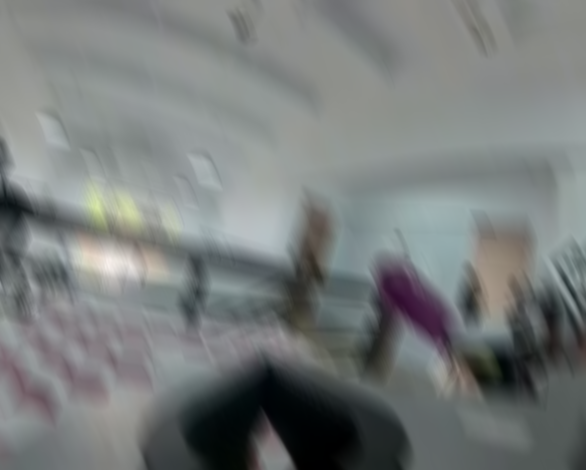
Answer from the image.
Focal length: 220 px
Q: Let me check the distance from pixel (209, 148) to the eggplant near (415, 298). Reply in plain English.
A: The vector from pixel (209, 148) to the eggplant near (415, 298) has a length of 18.8 feet.
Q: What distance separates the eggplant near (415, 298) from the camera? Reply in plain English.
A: The eggplant near (415, 298) sits 0.7 feet from the camera.
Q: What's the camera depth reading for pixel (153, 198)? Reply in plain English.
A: The distance from the camera to pixel (153, 198) is 17.4 feet.
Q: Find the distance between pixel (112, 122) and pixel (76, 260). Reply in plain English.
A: The distance from pixel (112, 122) to pixel (76, 260) is 13.3 feet.
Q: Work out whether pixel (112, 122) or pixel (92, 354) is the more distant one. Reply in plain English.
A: Between pixel (92, 354) and pixel (112, 122), the one that lies farther from the camera is pixel (112, 122).
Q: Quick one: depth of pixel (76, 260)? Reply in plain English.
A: In this image, the depth of pixel (76, 260) is roughly 14.7 feet.
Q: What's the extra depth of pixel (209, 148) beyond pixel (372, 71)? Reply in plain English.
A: Pixel (209, 148) is farther from the camera than pixel (372, 71) by 7.9 feet.
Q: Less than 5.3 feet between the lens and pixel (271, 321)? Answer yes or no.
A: No
